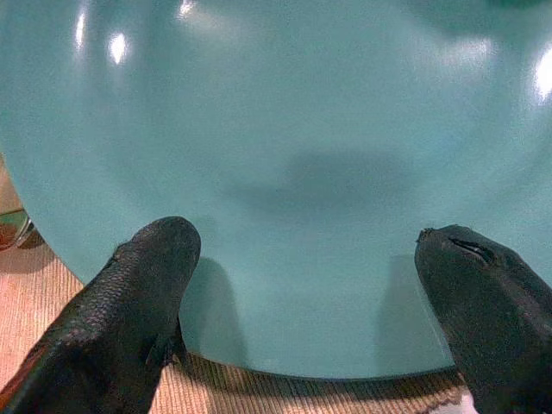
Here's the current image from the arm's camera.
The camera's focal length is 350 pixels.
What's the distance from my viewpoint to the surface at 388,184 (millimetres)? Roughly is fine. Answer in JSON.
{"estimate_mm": 116}
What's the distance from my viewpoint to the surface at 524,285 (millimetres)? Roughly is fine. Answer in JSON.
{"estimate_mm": 67}
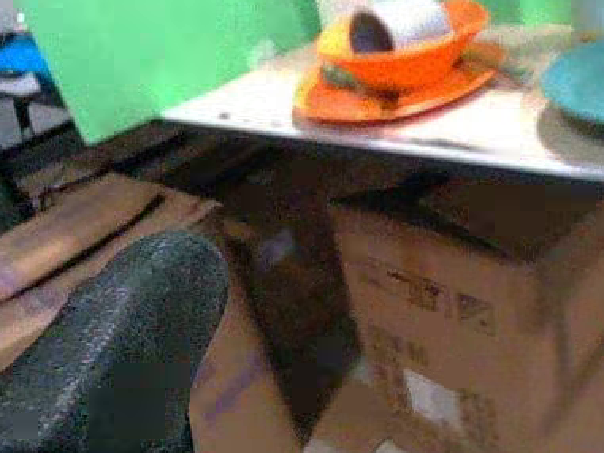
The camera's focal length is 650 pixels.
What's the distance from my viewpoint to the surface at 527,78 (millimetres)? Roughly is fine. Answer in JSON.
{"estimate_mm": 589}
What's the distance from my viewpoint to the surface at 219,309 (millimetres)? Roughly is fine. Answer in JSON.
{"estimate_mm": 103}
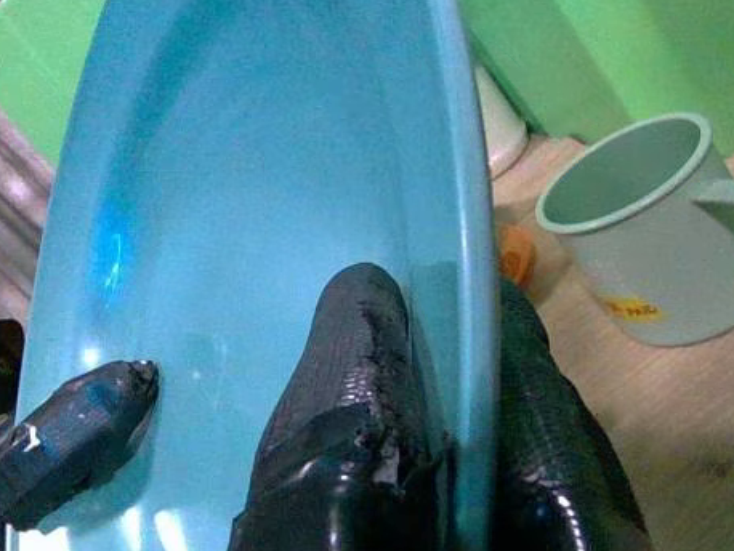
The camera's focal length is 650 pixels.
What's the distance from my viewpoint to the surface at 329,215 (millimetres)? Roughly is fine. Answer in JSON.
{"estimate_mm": 126}
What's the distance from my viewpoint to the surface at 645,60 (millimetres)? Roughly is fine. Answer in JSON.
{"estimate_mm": 382}
